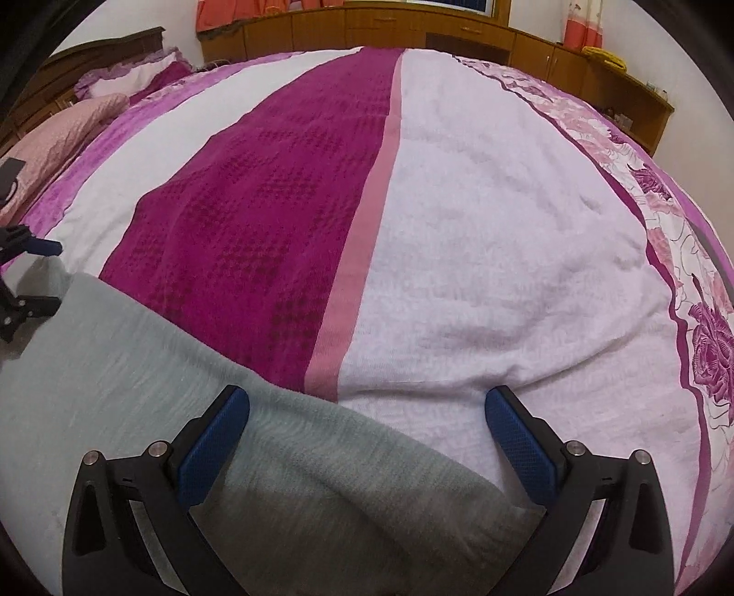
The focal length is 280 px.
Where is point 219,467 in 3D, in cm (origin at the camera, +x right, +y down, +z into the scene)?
(-4.5, 4.9, 6.8)

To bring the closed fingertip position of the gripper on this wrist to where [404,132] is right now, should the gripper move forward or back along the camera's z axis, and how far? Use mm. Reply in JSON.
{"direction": "forward", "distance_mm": 56}

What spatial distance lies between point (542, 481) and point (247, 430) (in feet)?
0.299

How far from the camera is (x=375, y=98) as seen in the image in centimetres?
25.2

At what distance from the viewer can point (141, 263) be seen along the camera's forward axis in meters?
0.122

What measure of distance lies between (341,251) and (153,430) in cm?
10.7

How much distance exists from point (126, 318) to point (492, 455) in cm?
16.3

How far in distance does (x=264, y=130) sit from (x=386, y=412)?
0.250 metres

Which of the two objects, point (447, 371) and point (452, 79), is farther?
point (452, 79)

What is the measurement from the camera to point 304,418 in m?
0.082

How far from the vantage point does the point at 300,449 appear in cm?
7.6

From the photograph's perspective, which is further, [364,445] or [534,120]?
[534,120]

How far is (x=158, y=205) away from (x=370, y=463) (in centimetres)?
21.1

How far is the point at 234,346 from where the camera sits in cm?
9.5

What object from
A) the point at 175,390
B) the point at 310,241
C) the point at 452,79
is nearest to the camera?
the point at 175,390

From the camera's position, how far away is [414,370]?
90mm

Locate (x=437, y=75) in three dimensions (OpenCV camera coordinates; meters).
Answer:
(0.126, -0.413, 0.363)

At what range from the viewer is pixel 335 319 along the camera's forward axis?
10.0 cm

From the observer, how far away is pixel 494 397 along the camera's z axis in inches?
3.19

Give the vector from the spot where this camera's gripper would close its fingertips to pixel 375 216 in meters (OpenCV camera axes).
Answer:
(0.003, -0.080, 0.000)

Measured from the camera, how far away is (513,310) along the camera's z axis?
10.0 centimetres

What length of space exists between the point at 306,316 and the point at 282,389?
0.092ft

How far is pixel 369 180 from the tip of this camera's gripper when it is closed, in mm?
109

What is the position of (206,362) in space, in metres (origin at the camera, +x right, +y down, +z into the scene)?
(-0.059, 0.020, 0.091)

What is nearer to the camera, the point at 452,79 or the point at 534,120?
the point at 534,120

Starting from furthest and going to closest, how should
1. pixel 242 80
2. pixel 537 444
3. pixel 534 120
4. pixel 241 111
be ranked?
pixel 242 80 → pixel 241 111 → pixel 534 120 → pixel 537 444

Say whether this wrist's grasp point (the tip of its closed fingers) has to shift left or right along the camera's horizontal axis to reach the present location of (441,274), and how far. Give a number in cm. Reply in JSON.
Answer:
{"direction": "right", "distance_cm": 2.8}
